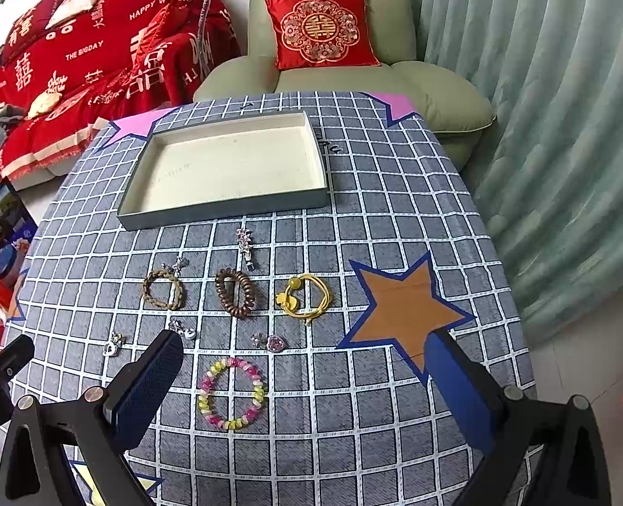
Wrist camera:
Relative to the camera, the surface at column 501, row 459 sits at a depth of 4 centimetres.
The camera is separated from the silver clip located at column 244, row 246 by 33 centimetres.
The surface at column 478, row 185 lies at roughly 90 centimetres from the camera.
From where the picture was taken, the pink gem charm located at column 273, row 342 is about 27 centimetres away.
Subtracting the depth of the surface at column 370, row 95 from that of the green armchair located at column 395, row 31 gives 37 centimetres.
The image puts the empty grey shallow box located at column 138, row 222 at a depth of 34 centimetres.
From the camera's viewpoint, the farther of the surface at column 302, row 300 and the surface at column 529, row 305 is the surface at column 529, row 305.
